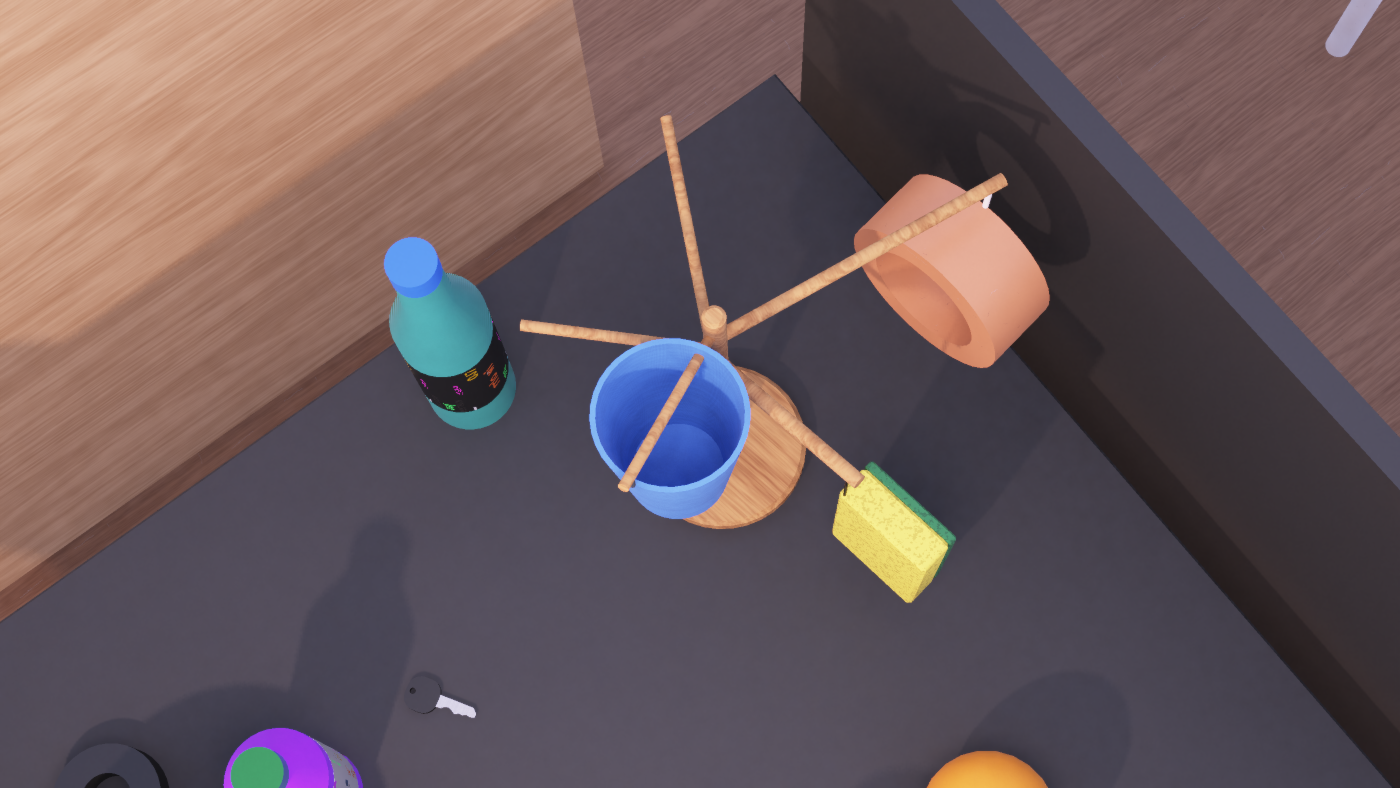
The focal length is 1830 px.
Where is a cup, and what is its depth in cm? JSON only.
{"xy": [687, 433], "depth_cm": 107.4}
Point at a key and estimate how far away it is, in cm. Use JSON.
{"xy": [432, 698], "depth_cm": 117.9}
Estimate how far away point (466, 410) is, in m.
1.19
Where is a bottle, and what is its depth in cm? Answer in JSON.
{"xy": [447, 338], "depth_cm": 108.7}
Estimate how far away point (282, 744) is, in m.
1.06
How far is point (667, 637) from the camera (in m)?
1.19
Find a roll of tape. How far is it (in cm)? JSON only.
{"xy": [961, 267], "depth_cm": 103.9}
